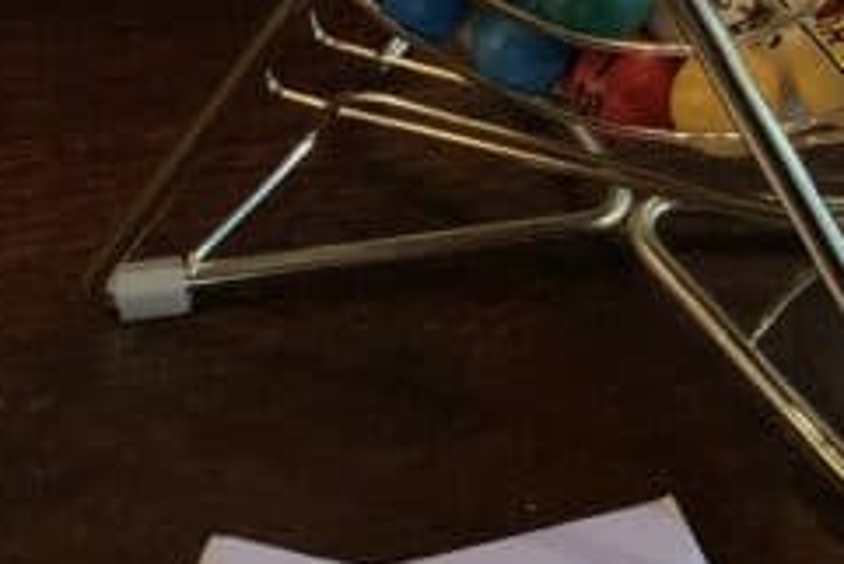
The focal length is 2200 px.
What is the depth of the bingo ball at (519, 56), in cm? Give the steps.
Endpoints: (467, 40), (568, 73)
Physical size ≈ 2.7 cm
Apparent size = √((568 - 467)² + (73 - 40)²) = 106 px
Depth = focal length × physical size / apparent size = 2200 × 2.7 / 106 = 56.0 cm
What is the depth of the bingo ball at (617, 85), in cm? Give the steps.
Endpoints: (570, 88), (673, 88)
Physical size ≈ 2.6 cm
Apparent size = 673 - 570 = 103 px
Depth = focal length × physical size / apparent size = 2200 × 2.6 / 103 = 55.5 cm
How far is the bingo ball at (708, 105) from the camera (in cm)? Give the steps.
Endpoints: (670, 92), (785, 92)
Physical size ≈ 2.9 cm
Apparent size = 785 - 670 = 115 px
Depth = focal length × physical size / apparent size = 2200 × 2.9 / 115 = 55.5 cm
